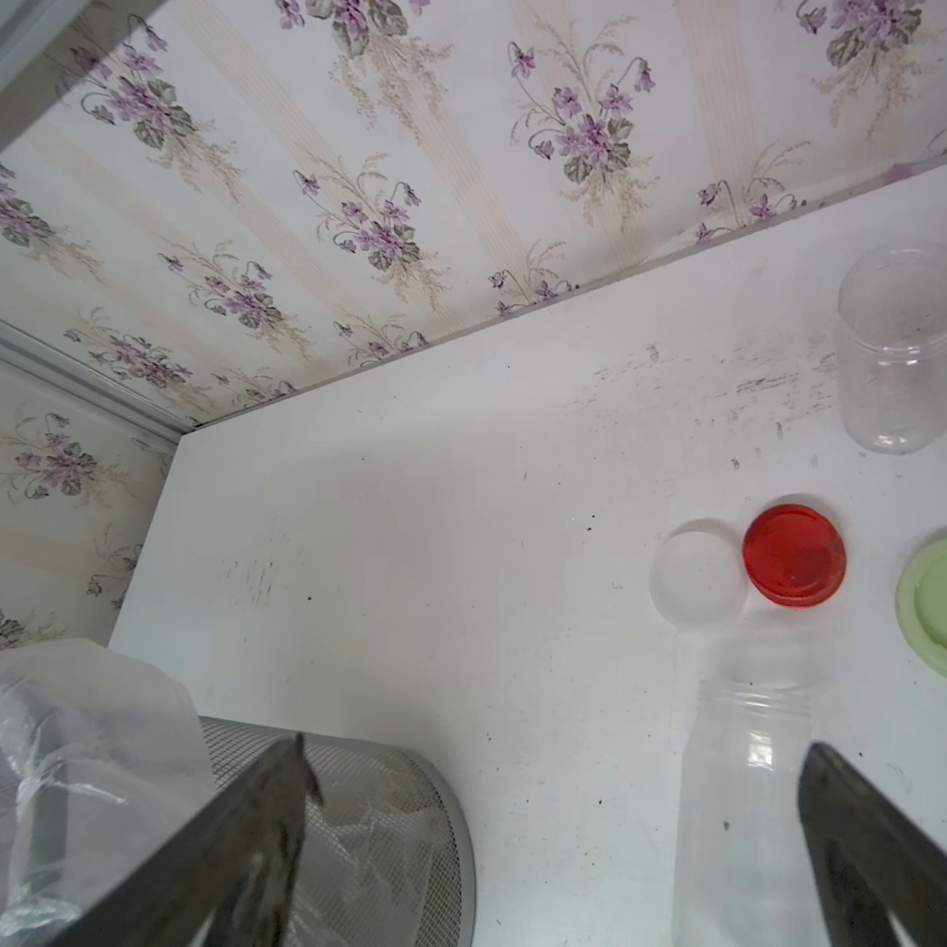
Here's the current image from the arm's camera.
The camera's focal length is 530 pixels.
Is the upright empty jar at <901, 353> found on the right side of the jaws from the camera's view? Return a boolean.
true
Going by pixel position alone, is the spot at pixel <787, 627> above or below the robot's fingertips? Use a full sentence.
The spot at pixel <787, 627> appears above the robot's fingertips in the camera image.
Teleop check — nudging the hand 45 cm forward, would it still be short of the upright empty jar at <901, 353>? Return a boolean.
false
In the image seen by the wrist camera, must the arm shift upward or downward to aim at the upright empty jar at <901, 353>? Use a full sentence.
In the wrist camera frame, the gripper points at the upright empty jar at <901, 353> by going up.
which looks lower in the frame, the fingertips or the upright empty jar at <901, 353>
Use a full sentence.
In the frame, the fingertips appear lower than the upright empty jar at <901, 353>.
